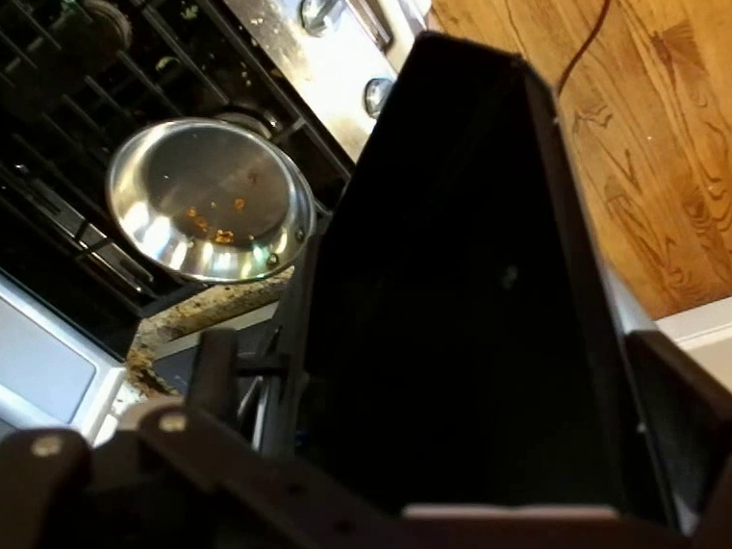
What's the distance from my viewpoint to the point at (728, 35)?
183.1 cm.
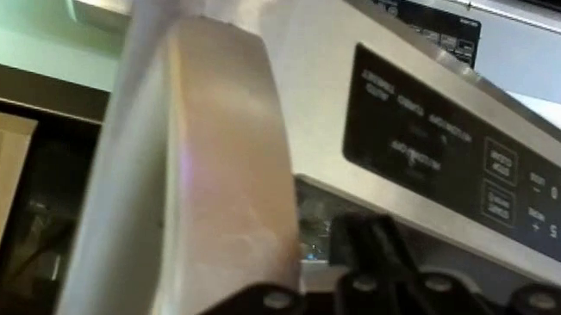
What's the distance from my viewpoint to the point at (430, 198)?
24.0 cm.
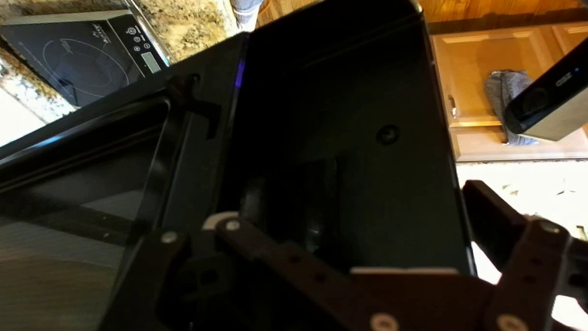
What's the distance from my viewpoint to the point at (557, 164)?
134.1 cm.
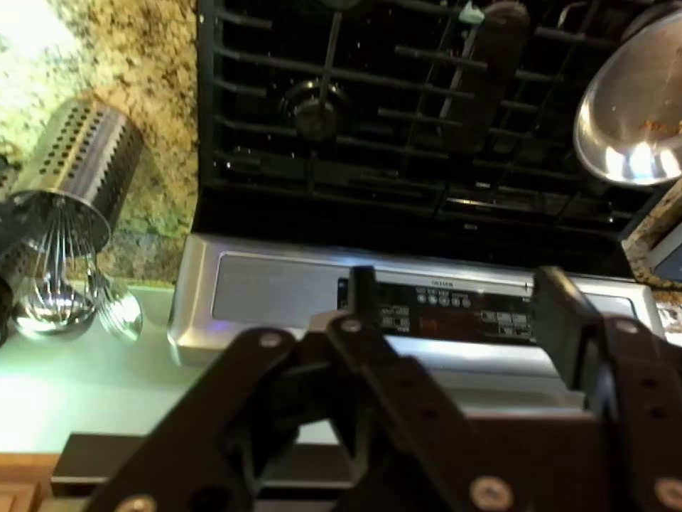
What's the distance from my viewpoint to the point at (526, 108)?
71.4 cm.
